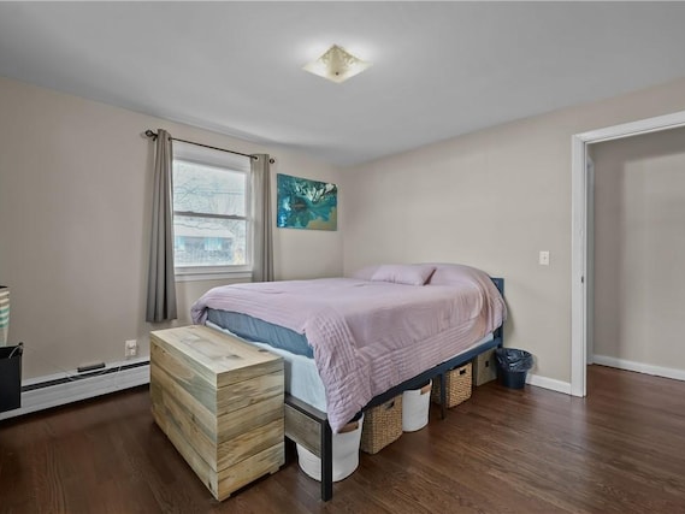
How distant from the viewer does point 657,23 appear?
1729 millimetres

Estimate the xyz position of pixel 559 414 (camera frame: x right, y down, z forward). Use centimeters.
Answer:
(147, 107, 236)

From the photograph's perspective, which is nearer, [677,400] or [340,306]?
[340,306]

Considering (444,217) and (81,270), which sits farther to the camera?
(444,217)

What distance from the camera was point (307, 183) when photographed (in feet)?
13.6

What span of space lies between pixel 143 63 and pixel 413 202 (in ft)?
8.73

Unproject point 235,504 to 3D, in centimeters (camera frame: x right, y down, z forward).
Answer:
(-47, 108, 153)

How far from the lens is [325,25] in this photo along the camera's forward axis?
1762 millimetres

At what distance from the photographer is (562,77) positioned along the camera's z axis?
2275mm

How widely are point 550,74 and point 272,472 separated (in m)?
2.84

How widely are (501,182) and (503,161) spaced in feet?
0.59

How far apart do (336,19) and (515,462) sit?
95.3 inches

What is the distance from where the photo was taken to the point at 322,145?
369cm

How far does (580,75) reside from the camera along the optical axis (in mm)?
2245

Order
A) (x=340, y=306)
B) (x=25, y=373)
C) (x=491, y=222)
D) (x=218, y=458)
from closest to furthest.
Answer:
(x=218, y=458) < (x=340, y=306) < (x=25, y=373) < (x=491, y=222)

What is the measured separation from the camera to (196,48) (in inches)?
77.4

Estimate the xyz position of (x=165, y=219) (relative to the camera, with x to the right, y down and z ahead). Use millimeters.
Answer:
(-1477, -312, 2934)

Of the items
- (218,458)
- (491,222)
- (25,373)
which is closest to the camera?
(218,458)

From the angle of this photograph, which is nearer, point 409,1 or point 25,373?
point 409,1

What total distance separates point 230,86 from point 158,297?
175cm

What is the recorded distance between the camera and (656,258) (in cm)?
308

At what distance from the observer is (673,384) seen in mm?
2849

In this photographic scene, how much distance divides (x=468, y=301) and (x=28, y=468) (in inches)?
110
